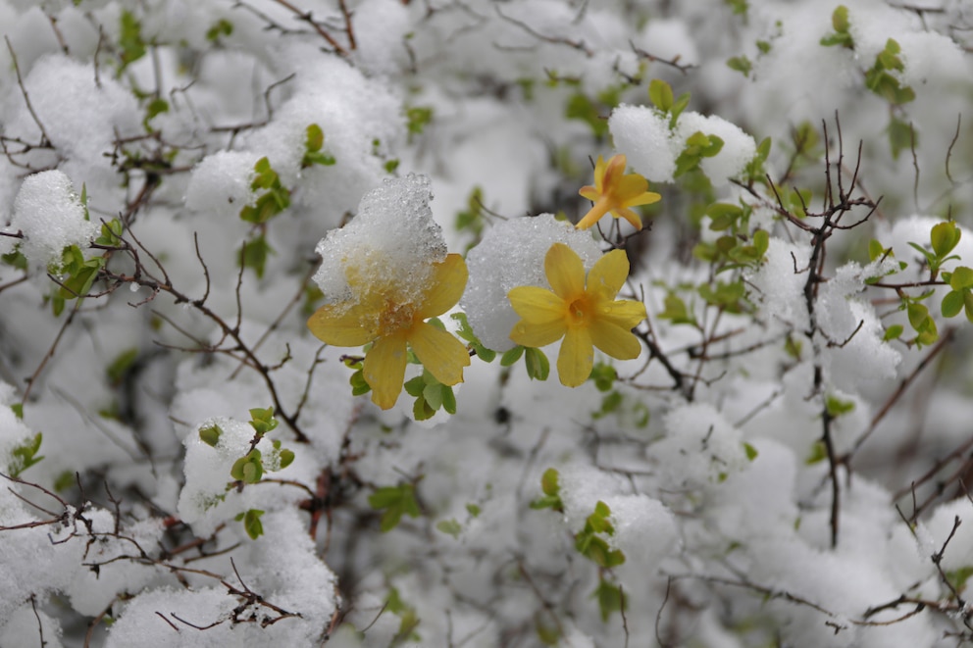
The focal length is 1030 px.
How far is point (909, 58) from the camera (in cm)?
28.2
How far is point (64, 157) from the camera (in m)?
0.284
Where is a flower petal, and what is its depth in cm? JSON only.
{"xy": [385, 369], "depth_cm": 19.9}
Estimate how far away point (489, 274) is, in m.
0.210
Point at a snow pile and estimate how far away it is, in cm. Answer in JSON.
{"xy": [514, 270], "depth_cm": 20.8}
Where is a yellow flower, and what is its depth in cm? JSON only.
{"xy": [399, 328], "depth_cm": 20.1}
